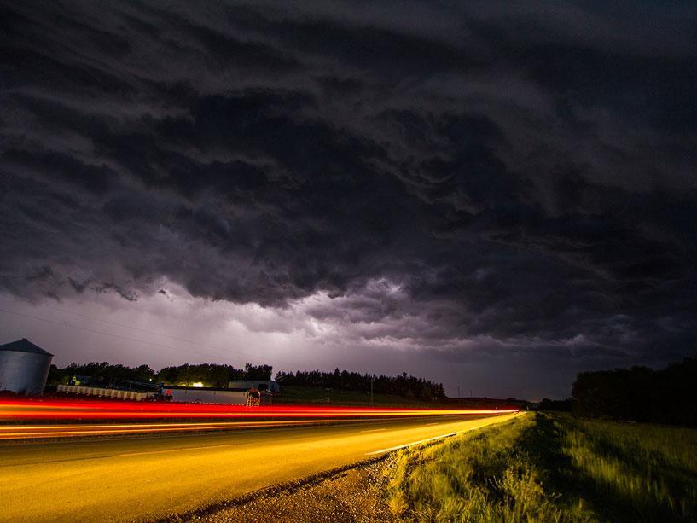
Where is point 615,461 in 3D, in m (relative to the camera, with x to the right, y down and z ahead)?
(8.74, 6.67, 13.01)

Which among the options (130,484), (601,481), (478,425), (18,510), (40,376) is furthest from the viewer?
(40,376)

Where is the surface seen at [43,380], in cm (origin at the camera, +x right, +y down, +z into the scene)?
(-4621, 1833, 5557)

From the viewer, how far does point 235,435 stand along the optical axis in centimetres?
1778

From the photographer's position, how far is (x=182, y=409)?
3194cm

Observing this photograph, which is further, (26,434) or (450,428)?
(450,428)

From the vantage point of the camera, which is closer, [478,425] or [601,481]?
[601,481]

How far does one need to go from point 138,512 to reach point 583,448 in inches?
709

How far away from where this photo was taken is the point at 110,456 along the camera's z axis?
1021 centimetres

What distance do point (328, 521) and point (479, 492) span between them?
310 centimetres

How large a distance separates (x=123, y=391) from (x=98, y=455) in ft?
150

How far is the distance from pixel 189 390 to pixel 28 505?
226ft

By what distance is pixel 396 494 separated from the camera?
7301mm

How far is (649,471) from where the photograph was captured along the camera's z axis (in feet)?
40.3

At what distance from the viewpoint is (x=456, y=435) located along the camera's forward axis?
21954 millimetres

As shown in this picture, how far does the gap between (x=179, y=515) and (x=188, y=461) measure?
4763mm

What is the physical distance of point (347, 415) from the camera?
4367 centimetres

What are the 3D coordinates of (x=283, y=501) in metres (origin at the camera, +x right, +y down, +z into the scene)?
(-1.18, 4.32, 6.78)

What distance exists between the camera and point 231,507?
20.4ft

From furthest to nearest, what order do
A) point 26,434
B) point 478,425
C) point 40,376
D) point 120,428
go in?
point 40,376 > point 478,425 > point 120,428 > point 26,434

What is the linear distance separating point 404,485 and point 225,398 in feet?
195

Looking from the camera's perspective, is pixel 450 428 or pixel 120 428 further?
pixel 450 428

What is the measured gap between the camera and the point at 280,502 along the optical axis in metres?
6.71
